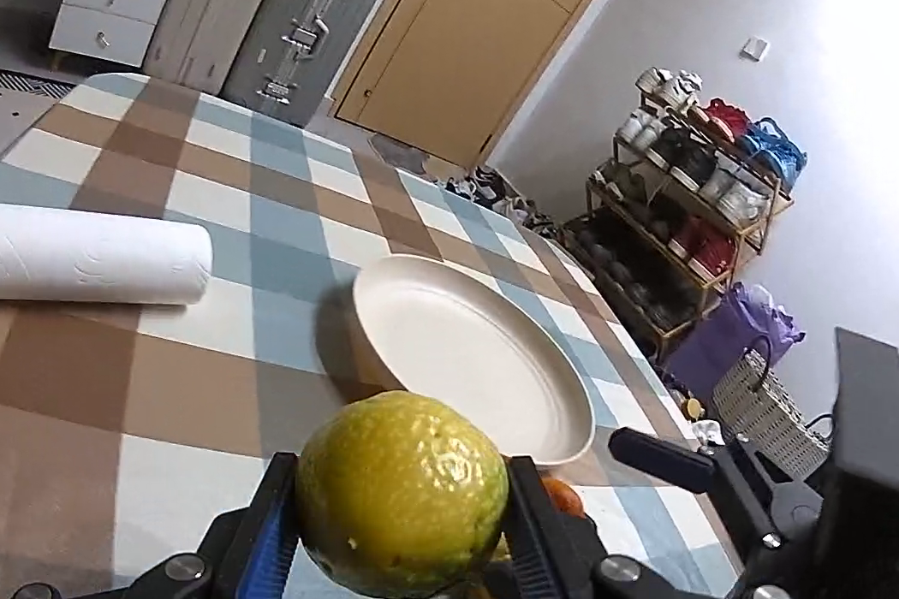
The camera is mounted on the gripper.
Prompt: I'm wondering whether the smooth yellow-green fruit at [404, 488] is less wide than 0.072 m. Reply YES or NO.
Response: YES

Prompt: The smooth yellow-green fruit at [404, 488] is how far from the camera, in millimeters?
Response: ~98 mm

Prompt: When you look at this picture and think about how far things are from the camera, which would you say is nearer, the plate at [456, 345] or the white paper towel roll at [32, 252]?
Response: The white paper towel roll

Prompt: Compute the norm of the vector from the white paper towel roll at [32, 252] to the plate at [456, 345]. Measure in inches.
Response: ~11.4 in

